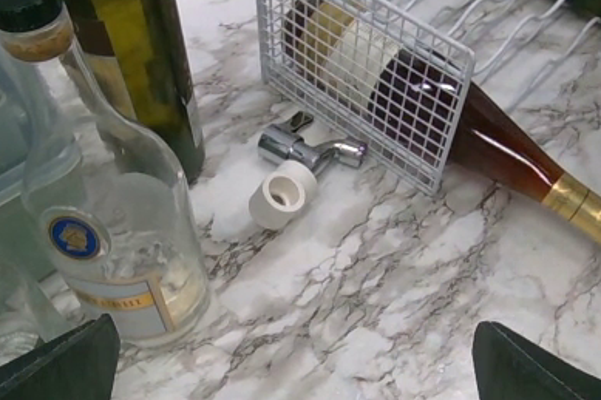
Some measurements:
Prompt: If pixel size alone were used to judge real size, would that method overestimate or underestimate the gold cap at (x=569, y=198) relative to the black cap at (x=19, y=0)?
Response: underestimate

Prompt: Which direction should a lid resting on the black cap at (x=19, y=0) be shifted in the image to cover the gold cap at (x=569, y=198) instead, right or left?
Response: right

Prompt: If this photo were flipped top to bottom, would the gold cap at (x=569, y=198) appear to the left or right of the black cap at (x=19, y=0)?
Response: right

